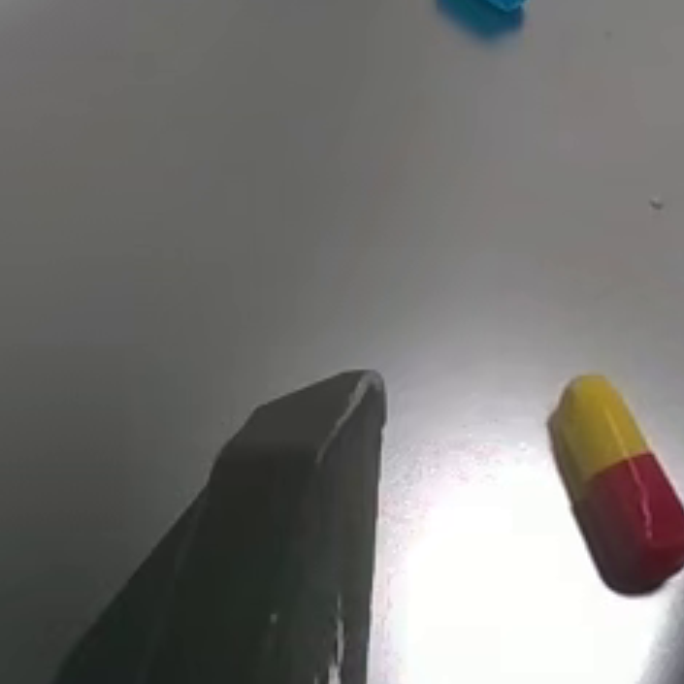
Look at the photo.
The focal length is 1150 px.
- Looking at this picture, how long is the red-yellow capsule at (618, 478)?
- 21 millimeters.
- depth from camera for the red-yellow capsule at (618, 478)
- 110 millimeters.
